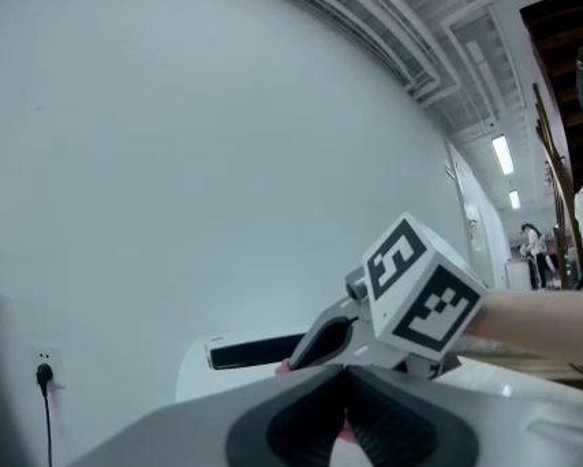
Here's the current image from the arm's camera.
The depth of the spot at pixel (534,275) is 1.967 metres.
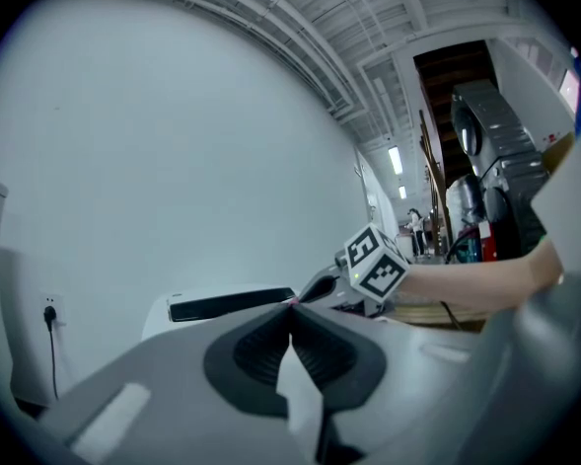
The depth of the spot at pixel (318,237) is 0.996 metres.
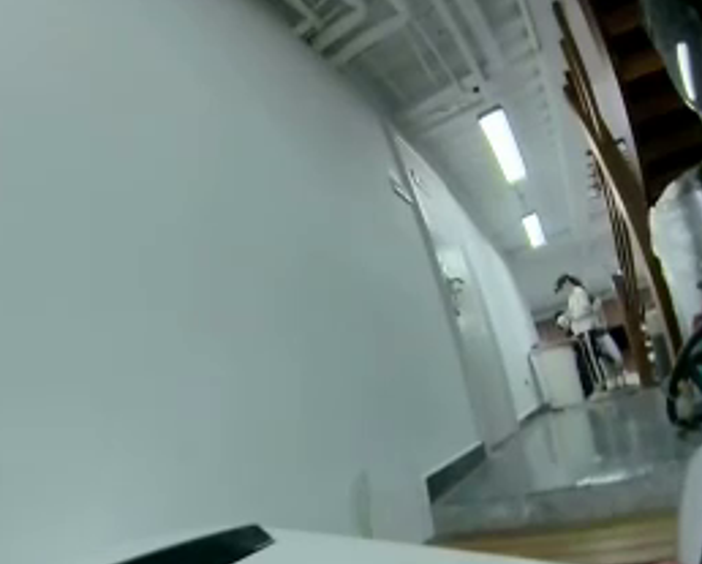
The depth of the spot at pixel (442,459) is 1.472 metres.
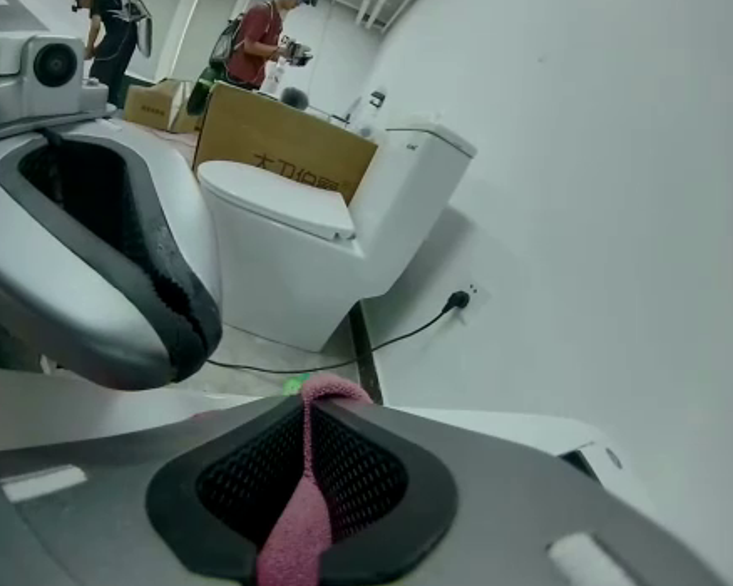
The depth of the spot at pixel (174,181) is 0.060 metres.
